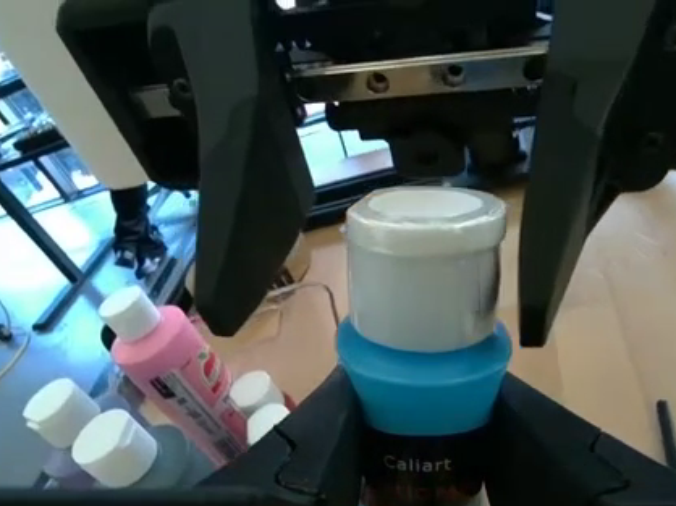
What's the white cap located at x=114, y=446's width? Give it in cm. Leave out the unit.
3.2
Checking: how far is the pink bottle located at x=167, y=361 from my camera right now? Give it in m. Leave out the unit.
0.310
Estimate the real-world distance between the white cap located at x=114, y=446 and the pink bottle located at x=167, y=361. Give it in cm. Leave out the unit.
9.9
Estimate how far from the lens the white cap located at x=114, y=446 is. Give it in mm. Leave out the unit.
215
